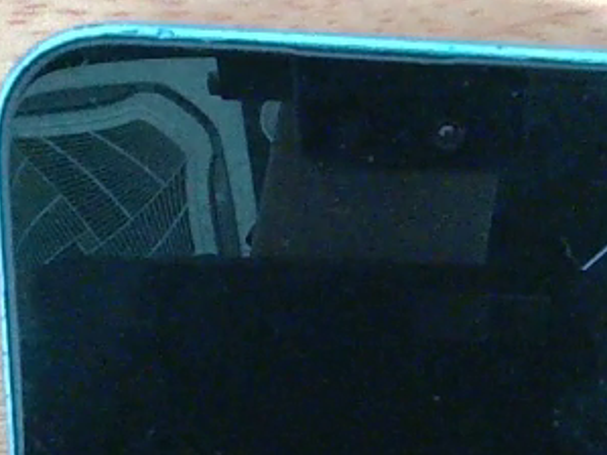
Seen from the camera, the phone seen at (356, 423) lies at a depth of 81 mm.
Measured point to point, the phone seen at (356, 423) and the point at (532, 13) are 45 mm apart.
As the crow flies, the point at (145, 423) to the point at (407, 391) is 27 mm.
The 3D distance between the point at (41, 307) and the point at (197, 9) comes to 34 mm.
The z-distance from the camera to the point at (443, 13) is 81 mm.
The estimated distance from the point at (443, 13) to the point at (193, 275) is 36 mm.
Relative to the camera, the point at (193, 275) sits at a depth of 79 mm.
